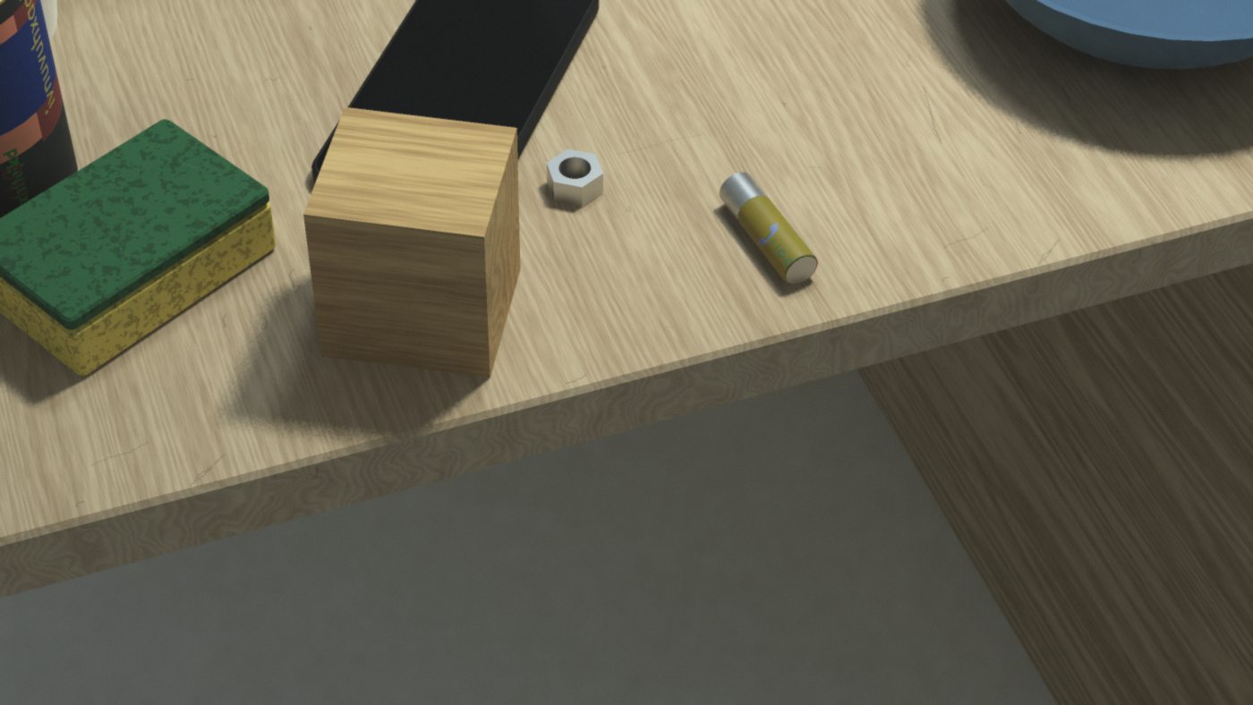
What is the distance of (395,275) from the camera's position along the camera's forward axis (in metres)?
0.736

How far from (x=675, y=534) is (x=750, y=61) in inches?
33.59

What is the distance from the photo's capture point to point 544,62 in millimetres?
872

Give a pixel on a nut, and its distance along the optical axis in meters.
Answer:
[575, 168], 0.835 meters

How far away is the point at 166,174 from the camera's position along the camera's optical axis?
0.791 metres

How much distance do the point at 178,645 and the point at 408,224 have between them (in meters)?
0.973

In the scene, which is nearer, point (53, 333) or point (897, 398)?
point (53, 333)

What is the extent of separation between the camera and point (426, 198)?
72.8 cm

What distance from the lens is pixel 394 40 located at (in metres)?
0.880

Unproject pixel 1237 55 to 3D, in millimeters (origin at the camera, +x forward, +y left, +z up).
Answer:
(845, -236, 115)

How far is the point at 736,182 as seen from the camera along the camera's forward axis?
81.7cm

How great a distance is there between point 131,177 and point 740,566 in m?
0.957

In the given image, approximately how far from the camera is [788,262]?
0.791m

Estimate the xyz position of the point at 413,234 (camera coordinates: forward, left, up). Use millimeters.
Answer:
(721, 70, 39)

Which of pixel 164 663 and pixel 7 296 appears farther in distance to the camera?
pixel 164 663

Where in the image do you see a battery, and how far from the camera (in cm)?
(768, 228), 80.1 cm

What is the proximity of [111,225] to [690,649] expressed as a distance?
3.029ft

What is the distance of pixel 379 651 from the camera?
5.315ft

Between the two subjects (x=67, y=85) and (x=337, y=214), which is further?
(x=67, y=85)
